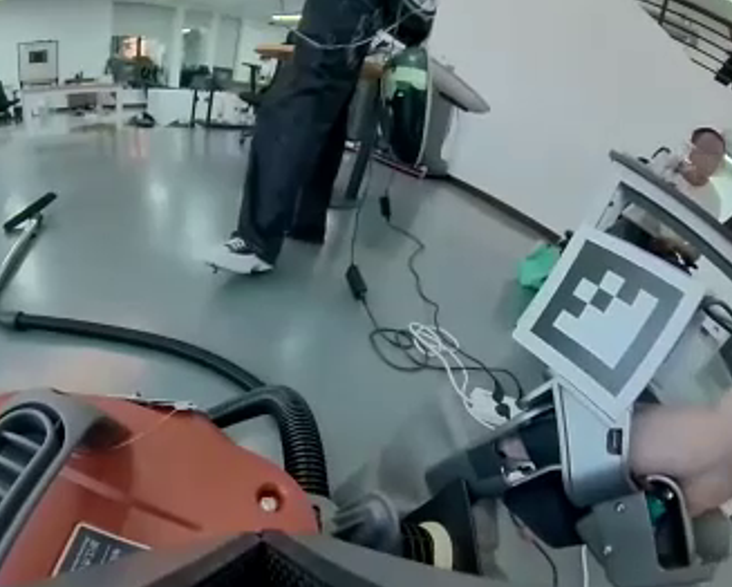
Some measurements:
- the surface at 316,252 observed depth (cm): 138
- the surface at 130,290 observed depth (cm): 80
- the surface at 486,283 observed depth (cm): 177
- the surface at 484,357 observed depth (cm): 115
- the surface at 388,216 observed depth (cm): 197
